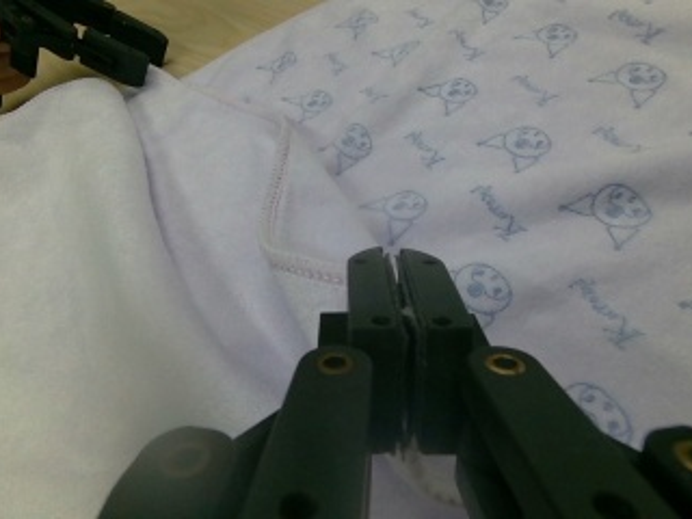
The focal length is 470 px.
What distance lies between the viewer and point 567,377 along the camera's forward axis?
0.127 meters

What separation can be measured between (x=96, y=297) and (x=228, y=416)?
0.292 feet

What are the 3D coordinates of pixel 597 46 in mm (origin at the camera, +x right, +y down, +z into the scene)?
(119, -101, 220)

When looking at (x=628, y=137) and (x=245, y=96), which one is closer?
(x=628, y=137)

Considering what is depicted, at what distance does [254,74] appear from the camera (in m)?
0.297

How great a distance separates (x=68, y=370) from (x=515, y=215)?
176mm

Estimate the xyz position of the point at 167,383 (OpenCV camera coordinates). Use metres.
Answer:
(-0.061, 0.042, 0.160)

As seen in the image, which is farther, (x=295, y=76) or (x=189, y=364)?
(x=295, y=76)

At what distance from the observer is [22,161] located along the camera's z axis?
267 millimetres

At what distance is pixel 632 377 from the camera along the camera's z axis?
0.385ft

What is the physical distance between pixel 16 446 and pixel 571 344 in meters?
0.182

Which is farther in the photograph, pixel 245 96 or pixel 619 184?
pixel 245 96

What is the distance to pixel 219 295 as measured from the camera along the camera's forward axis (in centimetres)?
18.7

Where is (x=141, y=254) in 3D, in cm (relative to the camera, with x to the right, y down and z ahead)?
(-8.6, -0.2, 19.8)

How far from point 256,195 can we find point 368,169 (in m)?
0.053

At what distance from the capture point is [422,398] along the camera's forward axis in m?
0.078

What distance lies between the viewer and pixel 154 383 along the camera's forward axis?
16.2 centimetres

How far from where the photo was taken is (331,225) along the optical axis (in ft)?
0.605

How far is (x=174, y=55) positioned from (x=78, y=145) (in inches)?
5.25

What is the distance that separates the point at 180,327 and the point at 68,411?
0.047 m

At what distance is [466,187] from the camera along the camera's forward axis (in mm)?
190
